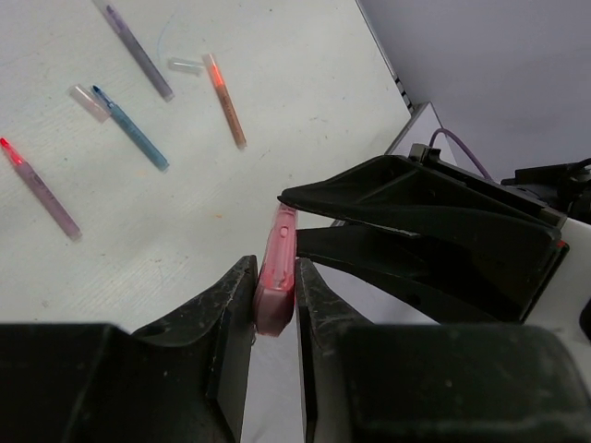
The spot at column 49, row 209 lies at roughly 33.5 cm from the camera.
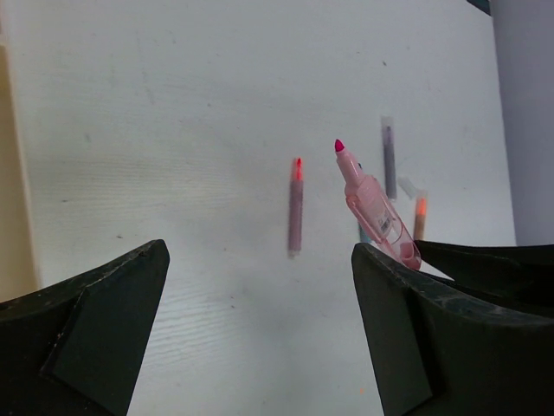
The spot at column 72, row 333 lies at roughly 8.2 cm from the camera.
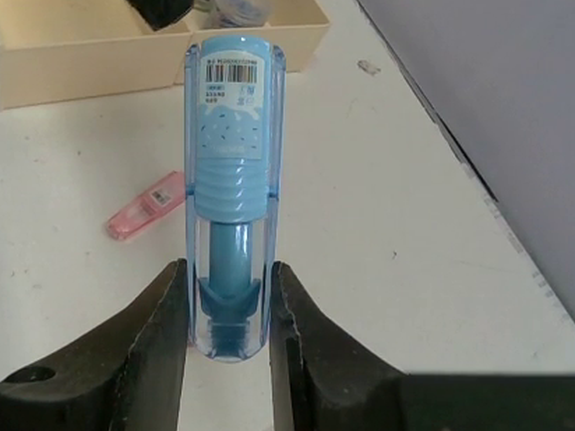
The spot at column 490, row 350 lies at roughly 53.5 cm from the camera.
